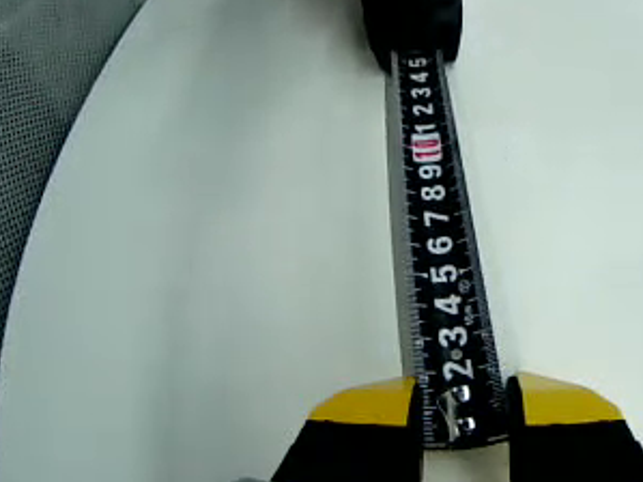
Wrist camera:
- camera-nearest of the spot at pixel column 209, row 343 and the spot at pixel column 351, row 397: the spot at pixel column 351, row 397
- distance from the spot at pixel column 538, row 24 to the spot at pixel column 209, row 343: 20.8 centimeters
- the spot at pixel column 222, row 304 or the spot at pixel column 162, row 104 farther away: the spot at pixel column 162, row 104
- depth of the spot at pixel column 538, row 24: 19.1 centimeters
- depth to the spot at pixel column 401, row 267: 14.5 centimeters
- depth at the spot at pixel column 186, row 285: 17.1 centimeters
